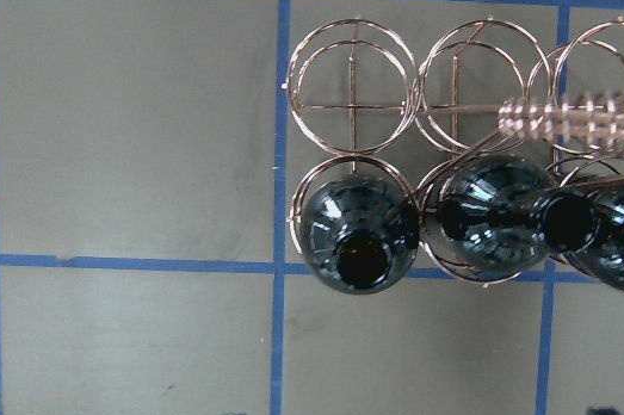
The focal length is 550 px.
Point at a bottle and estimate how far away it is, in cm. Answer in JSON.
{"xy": [360, 231], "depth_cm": 22.2}
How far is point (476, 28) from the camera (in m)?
0.465
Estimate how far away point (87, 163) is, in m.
0.465
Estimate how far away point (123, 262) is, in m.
0.473
